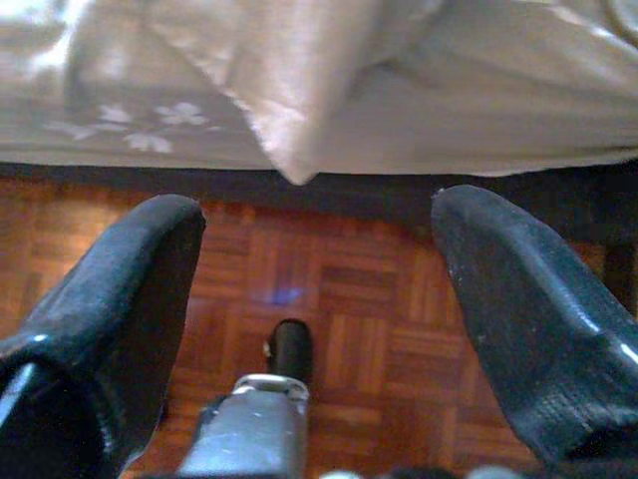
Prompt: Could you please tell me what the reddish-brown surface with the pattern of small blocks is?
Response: A wooden parquet floor

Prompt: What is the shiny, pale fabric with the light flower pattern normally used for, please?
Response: Covering a bed

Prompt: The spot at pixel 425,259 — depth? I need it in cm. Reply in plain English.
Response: Estimated at 67.6 cm.

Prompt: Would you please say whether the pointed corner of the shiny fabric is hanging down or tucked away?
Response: Hanging down

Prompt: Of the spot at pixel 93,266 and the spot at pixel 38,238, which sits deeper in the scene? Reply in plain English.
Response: The spot at pixel 38,238, it's more distant.

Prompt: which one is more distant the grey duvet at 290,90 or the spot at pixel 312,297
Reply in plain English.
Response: The more distant is the spot at pixel 312,297.

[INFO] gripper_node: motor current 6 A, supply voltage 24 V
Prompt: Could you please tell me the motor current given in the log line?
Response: The motor current is 6 A.

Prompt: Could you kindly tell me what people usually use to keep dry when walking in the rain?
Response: An umbrella or raincoat

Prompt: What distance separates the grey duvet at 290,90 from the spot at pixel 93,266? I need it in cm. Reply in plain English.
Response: Best guess: 19.6 cm.

